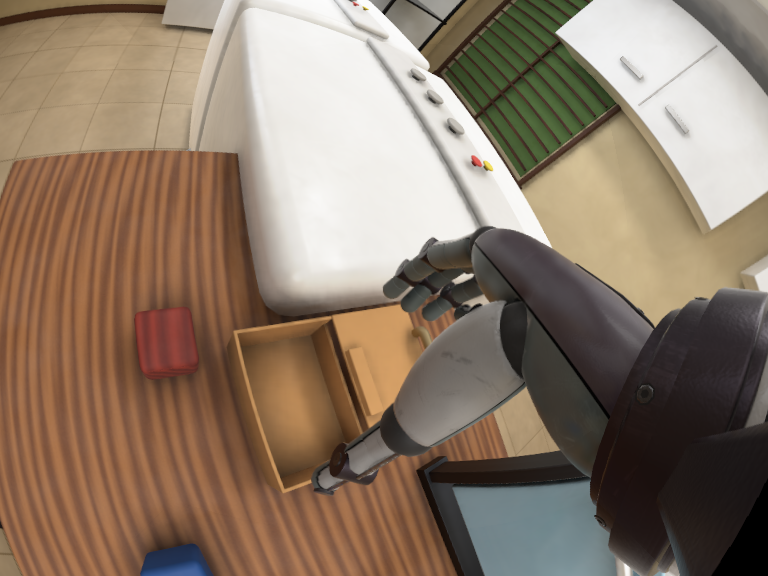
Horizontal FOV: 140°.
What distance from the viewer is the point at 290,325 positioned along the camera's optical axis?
0.25 m

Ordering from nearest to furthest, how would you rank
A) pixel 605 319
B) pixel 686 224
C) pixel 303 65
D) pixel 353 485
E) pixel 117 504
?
pixel 605 319 < pixel 117 504 < pixel 353 485 < pixel 303 65 < pixel 686 224

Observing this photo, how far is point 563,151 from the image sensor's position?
1.98 m

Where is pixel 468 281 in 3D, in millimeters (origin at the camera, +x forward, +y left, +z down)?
(200, -55, -4)

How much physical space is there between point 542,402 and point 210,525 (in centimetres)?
27.1

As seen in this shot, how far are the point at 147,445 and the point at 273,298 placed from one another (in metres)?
0.18

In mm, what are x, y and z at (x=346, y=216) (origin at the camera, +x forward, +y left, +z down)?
(316, 39, -74)

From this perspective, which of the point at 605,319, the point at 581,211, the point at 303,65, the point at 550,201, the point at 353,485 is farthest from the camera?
the point at 550,201

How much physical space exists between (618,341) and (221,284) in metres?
0.31

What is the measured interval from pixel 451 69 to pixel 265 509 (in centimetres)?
362.5

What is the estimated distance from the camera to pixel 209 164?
324mm

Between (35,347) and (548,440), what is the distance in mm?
2320

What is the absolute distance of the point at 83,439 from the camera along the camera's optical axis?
0.15 m

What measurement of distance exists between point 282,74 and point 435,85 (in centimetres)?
53.3

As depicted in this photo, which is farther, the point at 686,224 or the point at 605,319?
the point at 686,224

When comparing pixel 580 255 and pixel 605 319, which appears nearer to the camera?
pixel 605 319

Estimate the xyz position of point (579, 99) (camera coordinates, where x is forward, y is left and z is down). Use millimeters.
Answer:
(1769, -1501, -1447)

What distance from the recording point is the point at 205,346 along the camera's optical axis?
24.7 centimetres

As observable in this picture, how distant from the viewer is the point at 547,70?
1.95 meters

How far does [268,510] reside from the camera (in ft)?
0.69

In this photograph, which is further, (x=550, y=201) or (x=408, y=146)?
(x=550, y=201)

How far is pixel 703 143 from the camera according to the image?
0.95 metres

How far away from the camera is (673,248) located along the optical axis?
4.840 feet
